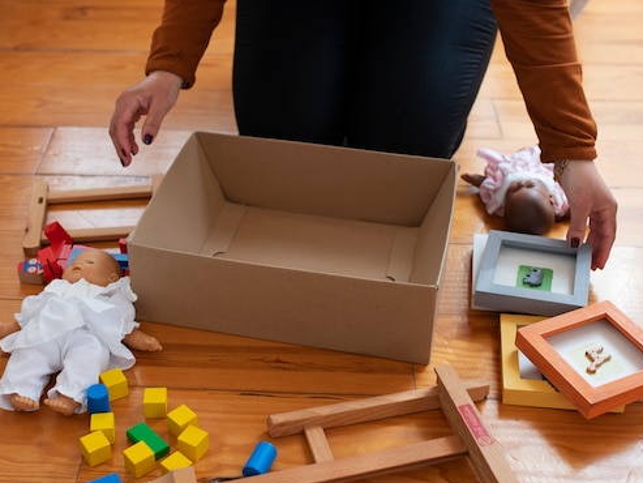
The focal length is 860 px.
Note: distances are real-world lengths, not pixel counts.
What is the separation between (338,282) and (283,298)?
3.3 inches

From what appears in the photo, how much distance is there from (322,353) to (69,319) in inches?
12.6

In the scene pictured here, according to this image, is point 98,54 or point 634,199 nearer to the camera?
point 634,199

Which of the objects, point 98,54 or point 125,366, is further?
point 98,54

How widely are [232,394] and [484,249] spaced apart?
0.43 metres

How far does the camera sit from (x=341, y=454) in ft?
3.27

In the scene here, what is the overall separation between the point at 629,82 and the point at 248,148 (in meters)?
0.88

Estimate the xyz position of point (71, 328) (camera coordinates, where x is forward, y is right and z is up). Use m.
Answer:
(1.05, -0.30, -0.11)

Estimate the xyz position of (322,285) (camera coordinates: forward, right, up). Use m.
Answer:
(1.04, 0.00, -0.05)

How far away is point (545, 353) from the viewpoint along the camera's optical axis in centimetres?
105

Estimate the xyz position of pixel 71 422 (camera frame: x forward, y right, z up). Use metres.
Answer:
(1.03, -0.30, -0.21)

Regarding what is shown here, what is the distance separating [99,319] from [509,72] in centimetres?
108

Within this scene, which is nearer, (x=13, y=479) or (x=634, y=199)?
(x=13, y=479)

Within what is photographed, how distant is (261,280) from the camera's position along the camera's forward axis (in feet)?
3.46

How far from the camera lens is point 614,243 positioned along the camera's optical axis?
1.32 m

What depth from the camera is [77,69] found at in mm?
1772

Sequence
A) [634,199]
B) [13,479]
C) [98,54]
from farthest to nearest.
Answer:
1. [98,54]
2. [634,199]
3. [13,479]

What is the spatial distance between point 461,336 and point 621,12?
4.04 feet

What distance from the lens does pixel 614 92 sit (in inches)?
67.6

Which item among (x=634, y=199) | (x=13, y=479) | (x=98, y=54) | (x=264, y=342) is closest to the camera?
(x=13, y=479)

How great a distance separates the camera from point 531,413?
105cm

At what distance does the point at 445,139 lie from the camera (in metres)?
1.39

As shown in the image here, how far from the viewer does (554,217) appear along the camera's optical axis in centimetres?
133
